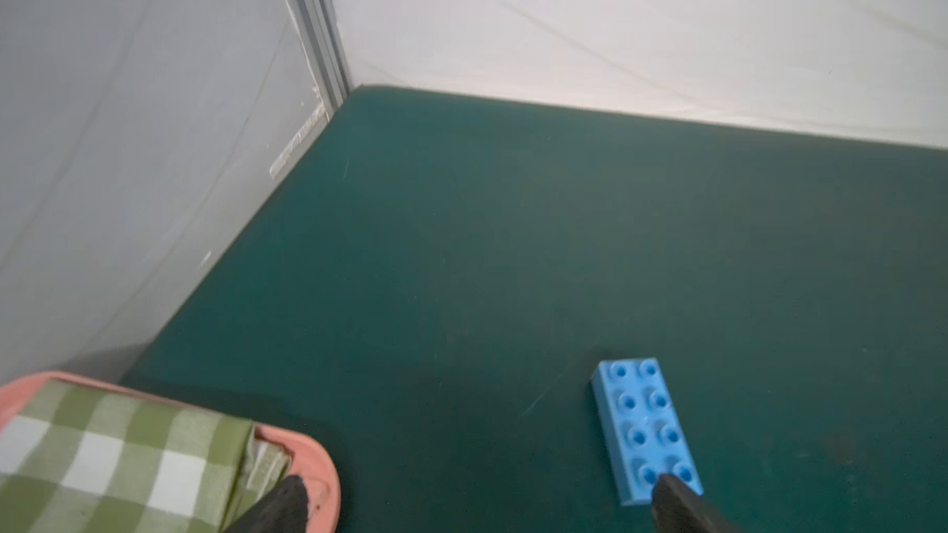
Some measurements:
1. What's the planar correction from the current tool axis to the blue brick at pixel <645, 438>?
right by 8.0 cm / down by 4.3 cm
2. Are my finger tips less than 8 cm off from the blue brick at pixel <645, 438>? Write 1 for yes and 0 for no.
0
